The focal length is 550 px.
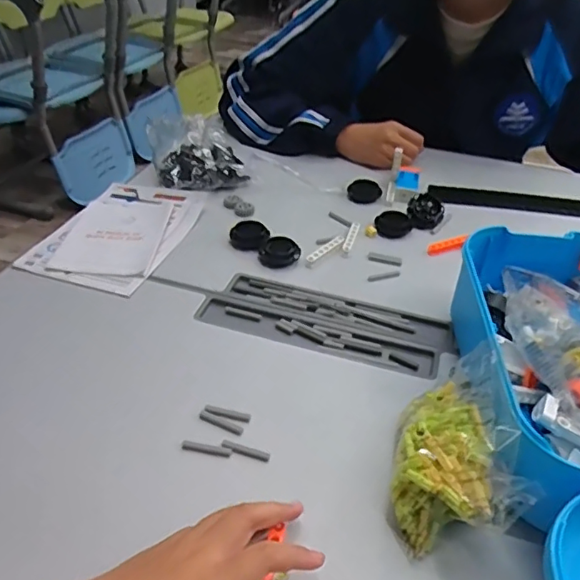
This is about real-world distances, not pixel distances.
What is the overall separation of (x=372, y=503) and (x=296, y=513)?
0.212 ft

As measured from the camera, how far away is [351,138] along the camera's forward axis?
81.1cm

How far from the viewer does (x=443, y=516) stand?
1.245ft

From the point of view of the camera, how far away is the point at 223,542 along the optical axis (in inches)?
13.35

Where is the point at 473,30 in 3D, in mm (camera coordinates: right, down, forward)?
(268, -380, 801)

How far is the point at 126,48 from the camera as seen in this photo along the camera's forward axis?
165.5cm

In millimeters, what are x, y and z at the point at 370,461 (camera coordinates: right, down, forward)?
(64, 136, 435)

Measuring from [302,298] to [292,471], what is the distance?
7.88 inches

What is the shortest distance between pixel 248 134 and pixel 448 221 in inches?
13.45

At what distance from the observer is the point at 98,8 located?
75.79 inches

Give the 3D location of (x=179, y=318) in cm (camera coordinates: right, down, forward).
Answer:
(-11.0, 2.8, 54.6)

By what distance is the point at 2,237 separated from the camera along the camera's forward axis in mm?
1663

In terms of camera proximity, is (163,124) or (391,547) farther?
(163,124)

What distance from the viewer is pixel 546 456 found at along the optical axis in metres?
0.344

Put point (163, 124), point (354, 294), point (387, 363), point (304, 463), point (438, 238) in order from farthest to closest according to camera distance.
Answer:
point (163, 124)
point (438, 238)
point (354, 294)
point (387, 363)
point (304, 463)

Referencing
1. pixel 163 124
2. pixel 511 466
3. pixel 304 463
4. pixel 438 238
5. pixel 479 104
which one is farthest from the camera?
pixel 479 104

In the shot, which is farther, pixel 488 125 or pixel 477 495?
pixel 488 125

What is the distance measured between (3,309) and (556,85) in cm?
81.3

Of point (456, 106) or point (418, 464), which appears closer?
point (418, 464)

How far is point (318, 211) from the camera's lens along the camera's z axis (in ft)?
2.345

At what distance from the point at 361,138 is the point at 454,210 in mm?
188

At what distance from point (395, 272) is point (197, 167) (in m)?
0.293

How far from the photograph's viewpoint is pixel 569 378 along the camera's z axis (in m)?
0.404
